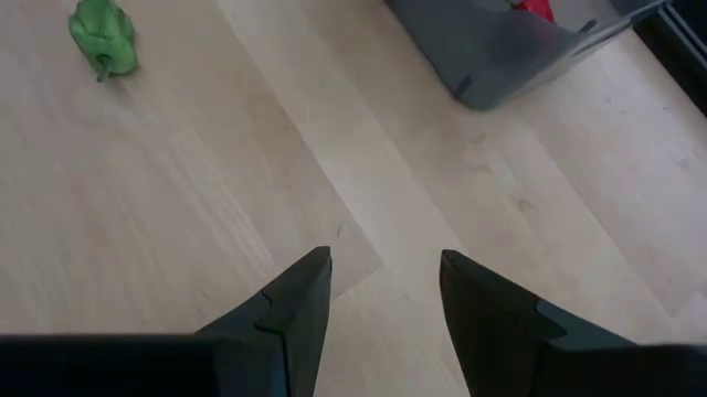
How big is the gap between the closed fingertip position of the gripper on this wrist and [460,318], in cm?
2.8

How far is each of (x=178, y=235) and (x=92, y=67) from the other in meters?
0.10

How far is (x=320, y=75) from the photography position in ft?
0.71

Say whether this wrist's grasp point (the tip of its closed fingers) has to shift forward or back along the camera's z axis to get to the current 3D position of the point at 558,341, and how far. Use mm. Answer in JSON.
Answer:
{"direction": "back", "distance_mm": 52}

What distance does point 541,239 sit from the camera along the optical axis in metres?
0.22

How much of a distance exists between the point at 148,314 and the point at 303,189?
0.09 metres

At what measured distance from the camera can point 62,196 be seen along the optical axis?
16.5cm

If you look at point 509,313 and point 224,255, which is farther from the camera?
point 224,255

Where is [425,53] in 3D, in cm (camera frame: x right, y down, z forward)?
(4.6, -9.6, 23.4)

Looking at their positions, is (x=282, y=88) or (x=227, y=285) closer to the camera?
(x=227, y=285)

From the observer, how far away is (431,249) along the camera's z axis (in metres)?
0.20

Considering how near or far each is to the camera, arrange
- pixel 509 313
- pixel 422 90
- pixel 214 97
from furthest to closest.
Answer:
pixel 422 90 > pixel 214 97 > pixel 509 313

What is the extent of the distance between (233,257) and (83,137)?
0.10 m

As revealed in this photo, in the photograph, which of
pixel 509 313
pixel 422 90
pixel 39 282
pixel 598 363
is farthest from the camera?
pixel 422 90

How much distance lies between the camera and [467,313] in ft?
0.28

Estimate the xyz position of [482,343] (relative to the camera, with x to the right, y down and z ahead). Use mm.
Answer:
(28, 31, 78)

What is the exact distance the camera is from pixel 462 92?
0.22 meters

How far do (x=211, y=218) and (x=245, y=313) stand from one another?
125mm

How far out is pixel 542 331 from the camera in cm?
6.0

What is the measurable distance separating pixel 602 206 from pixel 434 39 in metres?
0.15

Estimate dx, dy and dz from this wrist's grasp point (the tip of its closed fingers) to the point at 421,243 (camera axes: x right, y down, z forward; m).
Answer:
(0.026, 0.005, 0.089)

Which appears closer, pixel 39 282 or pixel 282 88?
pixel 39 282

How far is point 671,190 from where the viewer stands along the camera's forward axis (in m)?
0.25

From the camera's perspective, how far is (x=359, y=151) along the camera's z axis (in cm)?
20.7

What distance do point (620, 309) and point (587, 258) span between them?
3.5cm

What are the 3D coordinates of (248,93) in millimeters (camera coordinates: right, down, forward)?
(-61, -61, 202)

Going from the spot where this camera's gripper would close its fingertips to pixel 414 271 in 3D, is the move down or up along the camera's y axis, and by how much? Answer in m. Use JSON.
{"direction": "down", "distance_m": 0.020}
